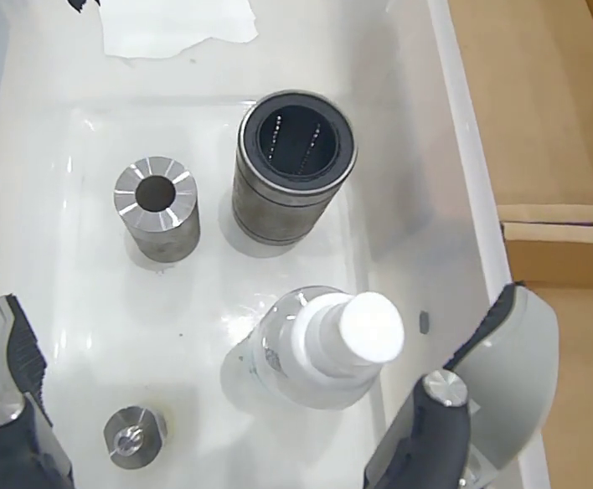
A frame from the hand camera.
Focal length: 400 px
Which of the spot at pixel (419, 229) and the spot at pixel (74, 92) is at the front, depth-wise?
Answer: The spot at pixel (419, 229).
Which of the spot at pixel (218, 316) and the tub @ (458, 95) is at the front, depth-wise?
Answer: The tub @ (458, 95).
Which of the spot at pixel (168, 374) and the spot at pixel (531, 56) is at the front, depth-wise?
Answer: The spot at pixel (168, 374).
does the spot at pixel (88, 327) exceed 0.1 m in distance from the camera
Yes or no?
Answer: Yes.
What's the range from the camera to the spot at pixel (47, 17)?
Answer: 0.182 m.
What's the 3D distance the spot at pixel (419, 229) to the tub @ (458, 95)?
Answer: 0.055 m.
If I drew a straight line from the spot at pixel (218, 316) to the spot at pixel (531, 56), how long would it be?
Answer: 0.288 m.
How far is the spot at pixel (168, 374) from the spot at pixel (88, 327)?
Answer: 0.050 m.
